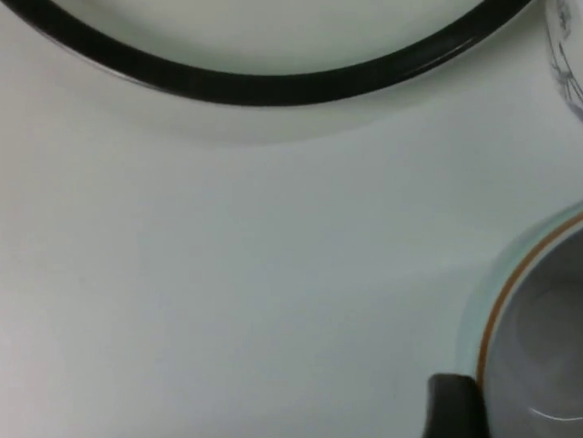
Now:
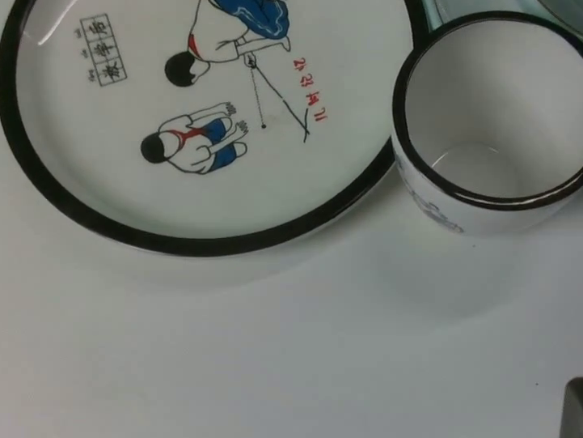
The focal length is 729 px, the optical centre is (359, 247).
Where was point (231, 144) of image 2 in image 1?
out of view
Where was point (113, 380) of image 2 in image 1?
[44, 257]
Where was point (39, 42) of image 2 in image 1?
out of view
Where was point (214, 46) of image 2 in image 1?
out of view
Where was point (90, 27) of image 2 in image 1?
out of view
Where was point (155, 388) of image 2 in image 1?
[105, 281]
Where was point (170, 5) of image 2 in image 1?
out of view
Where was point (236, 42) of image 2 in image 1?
out of view
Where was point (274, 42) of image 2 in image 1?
out of view
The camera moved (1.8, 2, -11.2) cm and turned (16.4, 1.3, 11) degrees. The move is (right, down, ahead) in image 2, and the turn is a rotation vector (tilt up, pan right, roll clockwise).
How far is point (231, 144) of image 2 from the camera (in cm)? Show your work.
In image 1: out of view, so can't triangulate
Depth ~ 32.3 cm
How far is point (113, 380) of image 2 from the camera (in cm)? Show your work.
In image 1: (44, 257)
Lens distortion: small
Without the rotation = (44, 257) rotated by (-16.4, -1.3, -11) degrees = (34, 540)
Parallax in y = 540 - 380 = 160 px
Pixels from centre = 540 - 247 = 293 px
Depth = (focal length * move down - pixels from centre * move ahead) / parallax = (729 * 2 - 293 * (-11.2)) / 160 = (1458 - (-3281.6)) / 160 = 4739.6 / 160 = 29.6 cm
